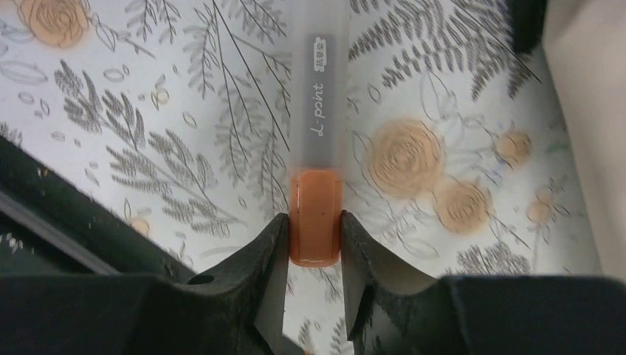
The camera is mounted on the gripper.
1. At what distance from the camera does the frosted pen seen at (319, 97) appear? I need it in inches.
5.1
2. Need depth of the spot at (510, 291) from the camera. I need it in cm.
3.3
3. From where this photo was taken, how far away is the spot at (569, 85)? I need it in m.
0.120
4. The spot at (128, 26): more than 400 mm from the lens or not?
No.
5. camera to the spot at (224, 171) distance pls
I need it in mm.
158
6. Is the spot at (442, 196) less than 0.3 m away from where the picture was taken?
Yes.
